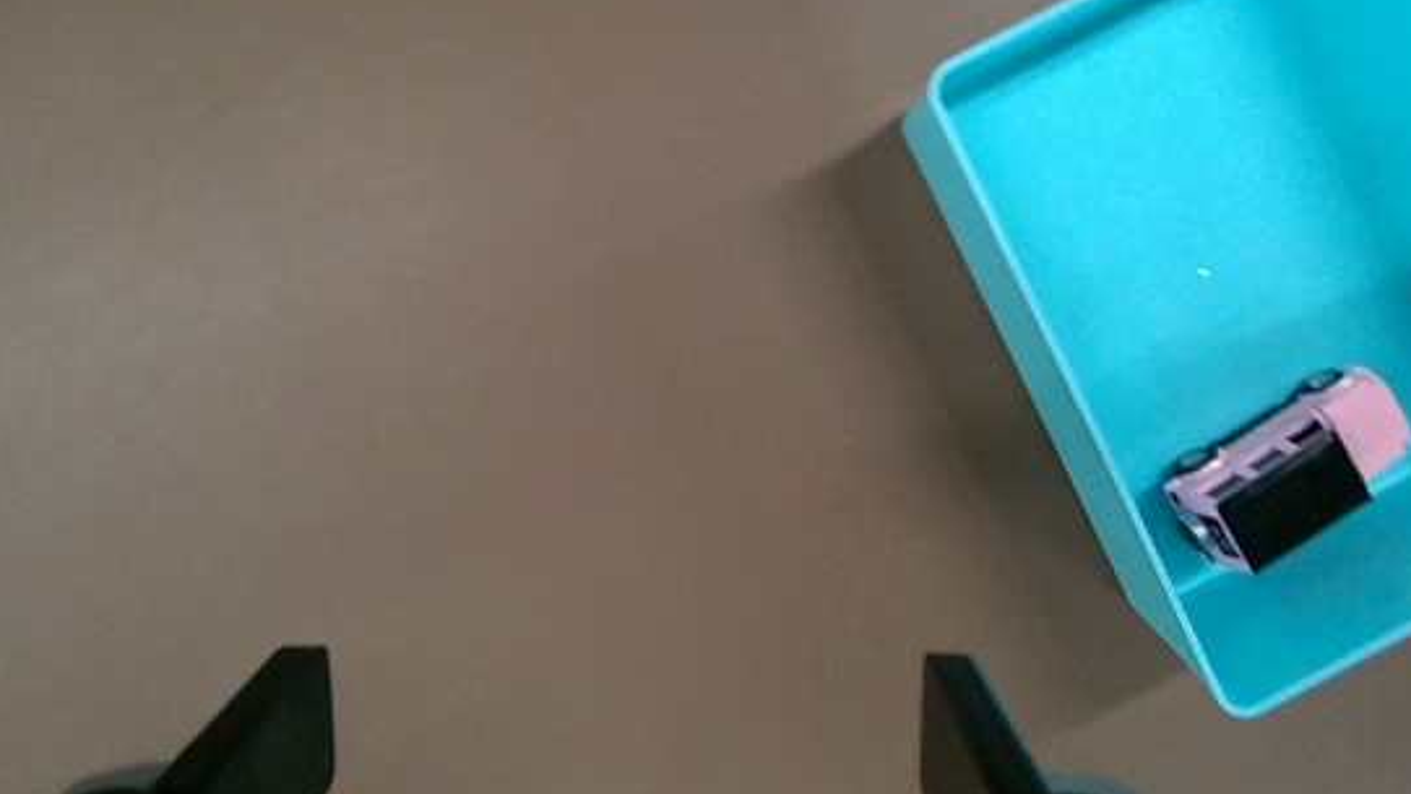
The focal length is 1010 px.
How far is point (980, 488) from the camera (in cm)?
54.1
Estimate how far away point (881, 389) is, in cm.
53.5
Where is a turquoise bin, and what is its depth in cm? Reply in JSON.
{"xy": [1227, 175], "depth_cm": 53.7}
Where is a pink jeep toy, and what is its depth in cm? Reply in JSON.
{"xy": [1266, 488], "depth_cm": 49.7}
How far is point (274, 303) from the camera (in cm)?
51.9
